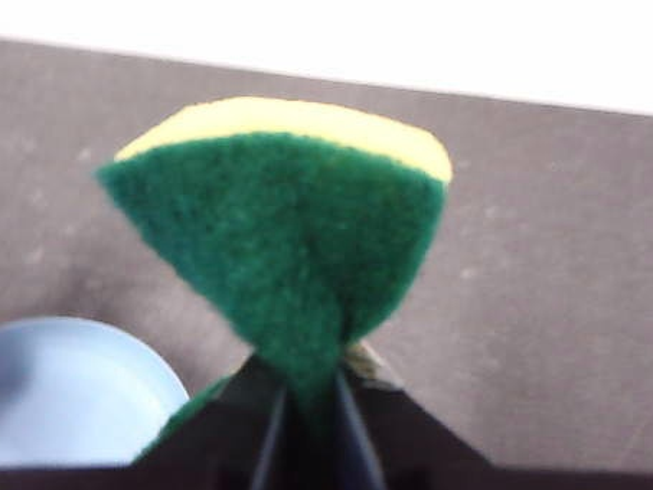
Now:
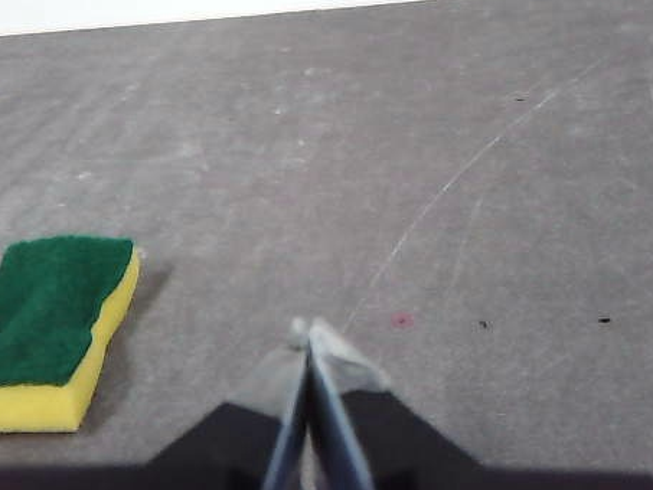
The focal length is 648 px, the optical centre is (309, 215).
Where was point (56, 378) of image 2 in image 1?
out of view
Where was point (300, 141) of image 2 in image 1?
[497, 327]
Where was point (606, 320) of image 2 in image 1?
out of view
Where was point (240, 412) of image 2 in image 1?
on the gripper
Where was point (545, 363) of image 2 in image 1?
out of view
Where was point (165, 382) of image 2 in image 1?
out of view
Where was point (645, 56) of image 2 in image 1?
out of view
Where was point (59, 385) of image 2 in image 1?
out of view
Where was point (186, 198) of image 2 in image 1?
hidden
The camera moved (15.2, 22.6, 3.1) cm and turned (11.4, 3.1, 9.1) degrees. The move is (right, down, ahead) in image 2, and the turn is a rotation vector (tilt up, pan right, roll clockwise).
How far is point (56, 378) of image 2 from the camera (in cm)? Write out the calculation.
In image 1: out of view, so can't triangulate
Depth by eye ≈ 25.8 cm
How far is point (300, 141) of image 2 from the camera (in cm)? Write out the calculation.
In image 1: (497, 327)
Lens distortion: small
With the camera's turn undone = (497, 327) rotated by (-11.4, -3.1, -9.1) degrees = (494, 433)
Shift in y = 433 - 141 = 292 px
Pixels from centre = 433 - 215 = 218 px
Depth = (focal length * move down - pixels from centre * move ahead) / shift = (648 * 22.6 - 218 * 3.1) / 292 = (14644.8 - 675.8) / 292 = 13969 / 292 = 47.8 cm
